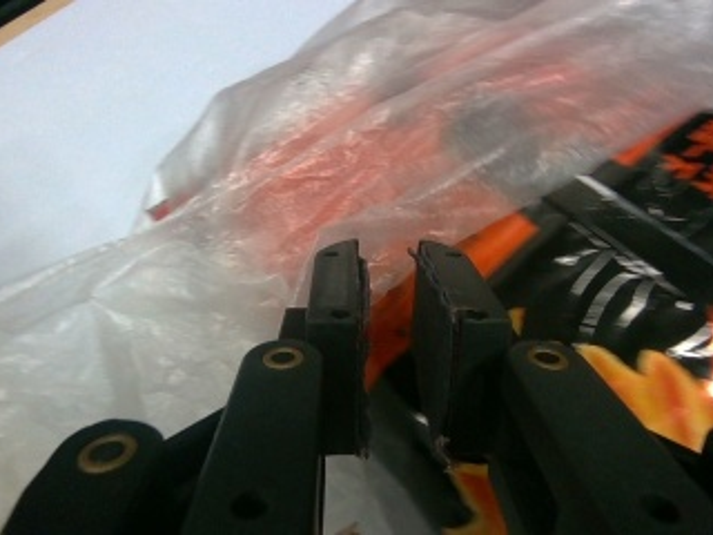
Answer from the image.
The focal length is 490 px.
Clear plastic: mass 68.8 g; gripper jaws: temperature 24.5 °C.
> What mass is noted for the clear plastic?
The clear plastic's mass is noted as 68.8 g.
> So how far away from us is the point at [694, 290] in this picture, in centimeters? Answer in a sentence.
Its depth is about 9.7cm.
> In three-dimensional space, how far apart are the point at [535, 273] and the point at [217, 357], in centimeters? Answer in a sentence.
It's about 10.0cm.
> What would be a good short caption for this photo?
Black gripper over shiny packaging and clear plastic
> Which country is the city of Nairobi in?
Nairobi is in Kenya.
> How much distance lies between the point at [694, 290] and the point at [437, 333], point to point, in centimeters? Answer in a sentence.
They're about 5.6cm apart.
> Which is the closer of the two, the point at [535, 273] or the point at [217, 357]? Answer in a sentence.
The point at [535, 273] is nearer the lens.
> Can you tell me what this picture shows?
A black two-fingered gripper reaches toward crinkled see-through plastic and glossy black and orange packaging, with a pale surface behind.
